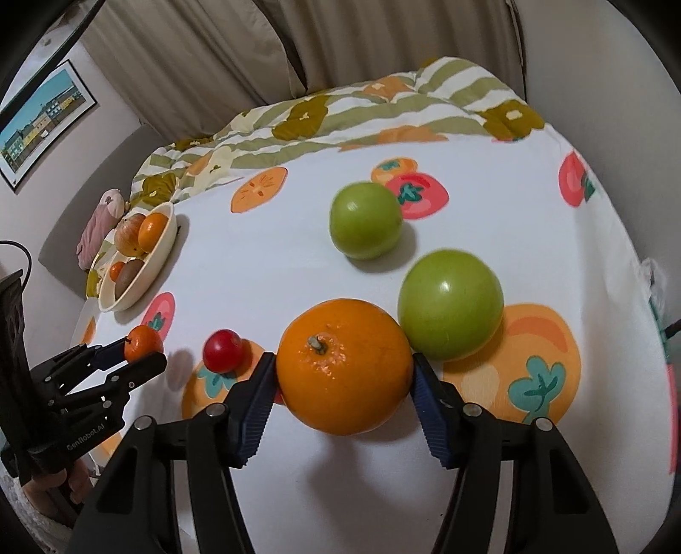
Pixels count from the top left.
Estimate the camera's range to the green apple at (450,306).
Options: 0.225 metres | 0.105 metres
0.105 metres

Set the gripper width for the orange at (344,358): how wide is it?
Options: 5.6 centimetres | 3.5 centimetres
5.6 centimetres

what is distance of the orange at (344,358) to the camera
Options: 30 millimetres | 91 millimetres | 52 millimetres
91 millimetres

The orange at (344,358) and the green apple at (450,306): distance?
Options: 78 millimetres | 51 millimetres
51 millimetres

